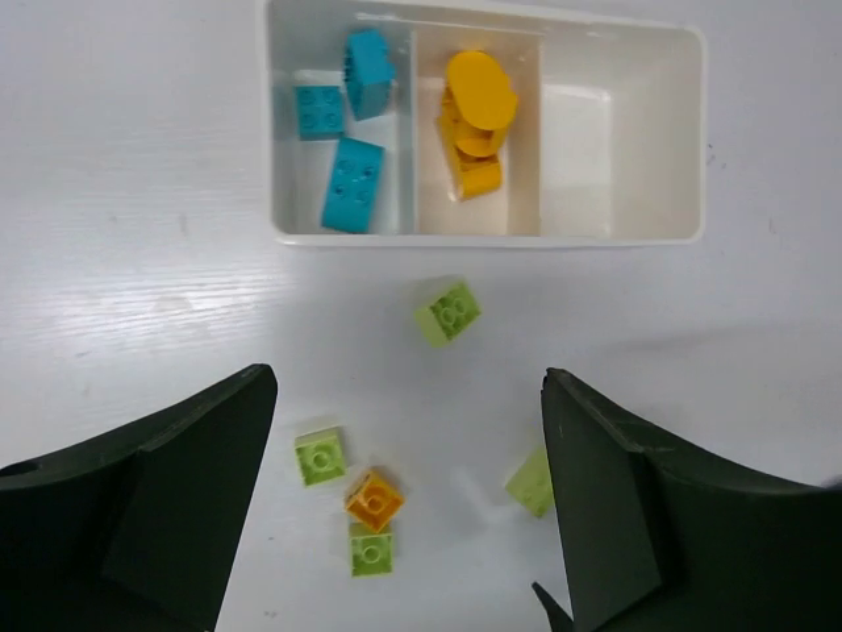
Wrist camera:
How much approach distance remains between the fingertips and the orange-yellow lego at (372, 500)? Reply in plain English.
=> In the gripper's forward direction, the gap from the tips to the orange-yellow lego at (372, 500) measures 5.9 centimeters.
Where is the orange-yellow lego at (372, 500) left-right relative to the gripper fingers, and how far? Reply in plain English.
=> The TCP must translate sideways to align with the orange-yellow lego at (372, 500), by 3.0 centimeters to the left.
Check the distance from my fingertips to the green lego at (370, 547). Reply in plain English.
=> Right now, the green lego at (370, 547) is 27.5 centimeters from the gripper tips.
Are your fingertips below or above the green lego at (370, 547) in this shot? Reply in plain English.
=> In the shot, the fingertips are above the green lego at (370, 547).
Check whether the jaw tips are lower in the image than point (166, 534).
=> No.
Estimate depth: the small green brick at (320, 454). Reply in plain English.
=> The small green brick at (320, 454) is at a depth of 37.1 centimeters.
